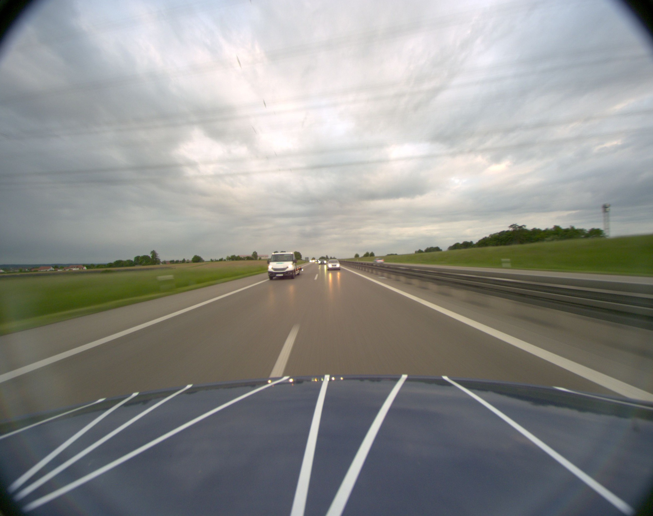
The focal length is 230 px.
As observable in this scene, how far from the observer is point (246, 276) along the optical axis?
23070mm

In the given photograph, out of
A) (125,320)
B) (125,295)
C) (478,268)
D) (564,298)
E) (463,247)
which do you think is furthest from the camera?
(463,247)

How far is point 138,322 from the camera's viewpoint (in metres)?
6.71

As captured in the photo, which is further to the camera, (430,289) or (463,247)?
(463,247)

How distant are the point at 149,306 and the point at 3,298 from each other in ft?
13.0

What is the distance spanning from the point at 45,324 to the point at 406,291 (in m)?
12.5

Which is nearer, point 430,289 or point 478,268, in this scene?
point 430,289

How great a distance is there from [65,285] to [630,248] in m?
40.0

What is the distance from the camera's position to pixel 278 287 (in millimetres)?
13557

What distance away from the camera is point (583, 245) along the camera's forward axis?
26119mm

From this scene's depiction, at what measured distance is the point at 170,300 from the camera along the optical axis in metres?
10.4

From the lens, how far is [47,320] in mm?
7885

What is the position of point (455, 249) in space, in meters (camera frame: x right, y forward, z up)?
(29.92, 53.93, 2.52)

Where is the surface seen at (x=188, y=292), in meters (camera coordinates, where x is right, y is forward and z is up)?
(-7.86, 12.97, -1.81)

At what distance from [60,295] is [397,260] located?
214ft

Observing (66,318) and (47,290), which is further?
(47,290)

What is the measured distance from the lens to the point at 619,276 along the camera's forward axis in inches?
600

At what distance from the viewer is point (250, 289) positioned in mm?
13576

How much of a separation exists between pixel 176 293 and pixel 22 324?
528 cm

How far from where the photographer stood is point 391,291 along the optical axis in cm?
1069

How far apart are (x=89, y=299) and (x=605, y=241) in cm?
4355

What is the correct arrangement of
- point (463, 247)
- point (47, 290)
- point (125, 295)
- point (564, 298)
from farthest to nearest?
1. point (463, 247)
2. point (125, 295)
3. point (47, 290)
4. point (564, 298)

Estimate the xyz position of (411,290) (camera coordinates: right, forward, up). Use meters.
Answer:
(4.06, 11.10, -1.46)
